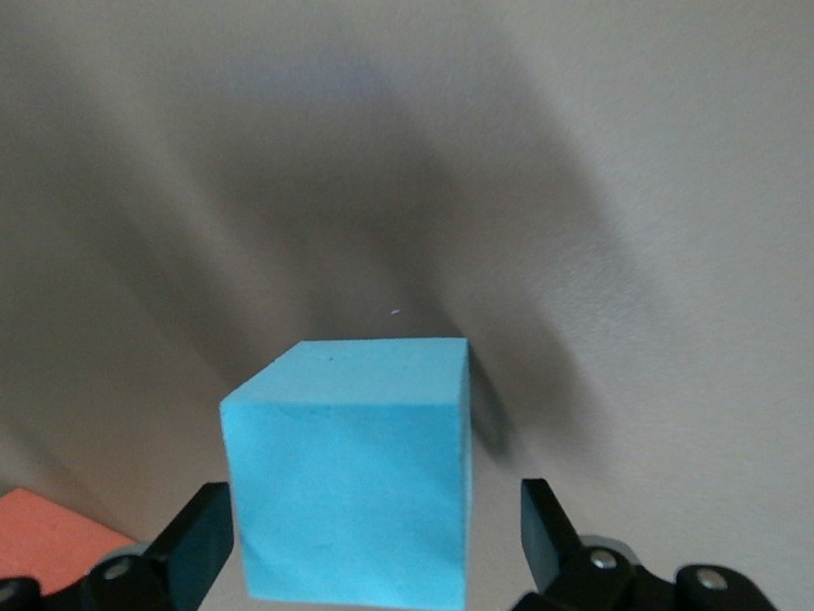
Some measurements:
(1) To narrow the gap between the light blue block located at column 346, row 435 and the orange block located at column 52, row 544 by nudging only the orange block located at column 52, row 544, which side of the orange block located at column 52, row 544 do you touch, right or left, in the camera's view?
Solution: Left.
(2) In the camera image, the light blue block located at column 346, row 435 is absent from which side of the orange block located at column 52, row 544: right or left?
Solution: Left.
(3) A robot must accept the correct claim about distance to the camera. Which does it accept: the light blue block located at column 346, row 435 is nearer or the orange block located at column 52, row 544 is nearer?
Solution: The light blue block is nearer.
